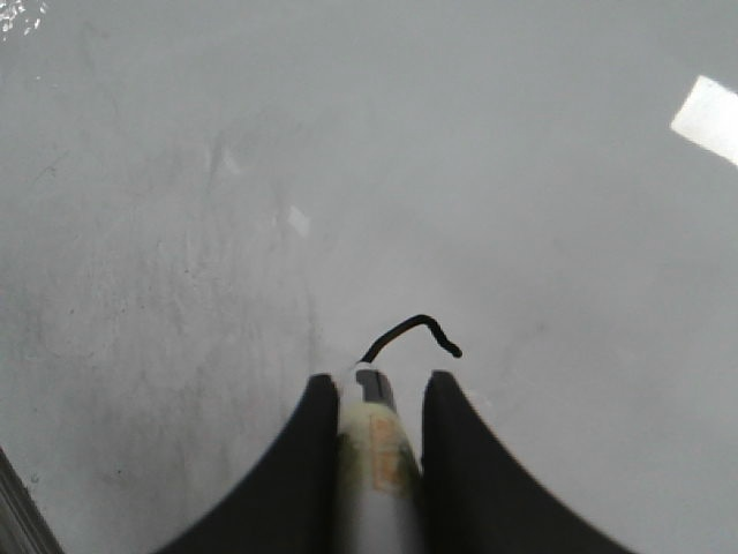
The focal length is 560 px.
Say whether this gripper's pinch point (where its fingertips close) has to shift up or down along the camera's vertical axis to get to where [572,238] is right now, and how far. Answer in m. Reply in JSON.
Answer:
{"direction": "up", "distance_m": 0.040}

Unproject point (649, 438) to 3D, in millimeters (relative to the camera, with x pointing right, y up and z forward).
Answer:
(74, -47, 153)

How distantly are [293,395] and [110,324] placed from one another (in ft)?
0.269

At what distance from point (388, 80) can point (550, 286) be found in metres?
0.088

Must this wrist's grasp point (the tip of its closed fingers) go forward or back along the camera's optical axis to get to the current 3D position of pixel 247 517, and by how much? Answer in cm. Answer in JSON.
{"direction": "back", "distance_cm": 4.8}

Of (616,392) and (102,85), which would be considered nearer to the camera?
(616,392)

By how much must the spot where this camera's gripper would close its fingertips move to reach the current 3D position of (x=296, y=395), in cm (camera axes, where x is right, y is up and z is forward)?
(-2.6, -1.2, 7.2)

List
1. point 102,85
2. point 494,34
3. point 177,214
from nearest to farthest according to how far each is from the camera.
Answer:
point 494,34, point 177,214, point 102,85

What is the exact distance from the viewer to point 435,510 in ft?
0.226

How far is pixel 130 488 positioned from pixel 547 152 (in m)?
0.184

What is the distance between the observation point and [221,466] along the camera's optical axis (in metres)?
0.194

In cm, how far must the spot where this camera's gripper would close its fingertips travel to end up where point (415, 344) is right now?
6.2

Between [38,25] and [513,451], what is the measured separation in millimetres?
263

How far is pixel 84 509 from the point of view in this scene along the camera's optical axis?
0.210 meters

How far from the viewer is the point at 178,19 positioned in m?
0.226

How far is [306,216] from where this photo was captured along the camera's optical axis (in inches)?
7.73

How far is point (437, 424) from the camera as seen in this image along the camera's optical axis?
9.1cm

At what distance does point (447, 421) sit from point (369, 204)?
0.108 meters

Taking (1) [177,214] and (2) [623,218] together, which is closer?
(2) [623,218]

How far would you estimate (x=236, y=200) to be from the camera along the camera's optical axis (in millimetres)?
207

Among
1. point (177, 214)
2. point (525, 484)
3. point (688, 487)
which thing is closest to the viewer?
point (525, 484)

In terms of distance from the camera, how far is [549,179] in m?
0.171

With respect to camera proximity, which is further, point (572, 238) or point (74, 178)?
point (74, 178)

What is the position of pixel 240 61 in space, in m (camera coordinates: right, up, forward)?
(-0.050, 0.076, 0.214)

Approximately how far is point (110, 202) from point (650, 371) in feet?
0.659

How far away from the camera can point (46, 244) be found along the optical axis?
0.234 m

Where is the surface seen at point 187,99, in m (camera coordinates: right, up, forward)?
(-0.072, 0.064, 0.220)
